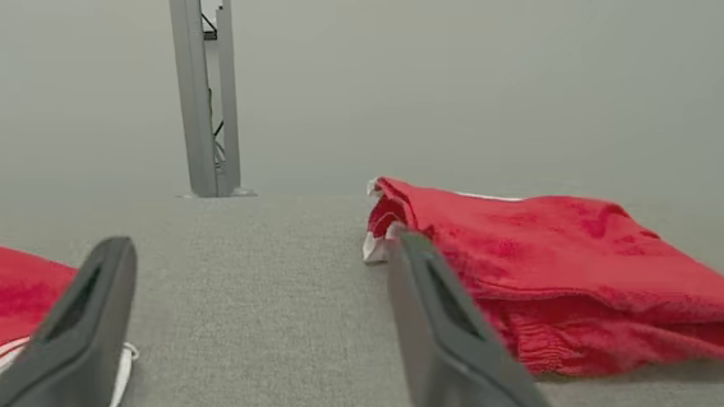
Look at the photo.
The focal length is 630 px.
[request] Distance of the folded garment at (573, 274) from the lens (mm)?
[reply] 309 millimetres
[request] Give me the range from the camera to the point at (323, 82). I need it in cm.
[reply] 78.7 centimetres
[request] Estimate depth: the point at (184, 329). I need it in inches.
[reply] 12.8 inches
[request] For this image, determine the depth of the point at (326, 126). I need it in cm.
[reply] 81.2 centimetres
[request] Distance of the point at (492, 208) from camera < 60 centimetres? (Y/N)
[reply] Y
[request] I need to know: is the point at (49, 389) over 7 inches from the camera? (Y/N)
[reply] N
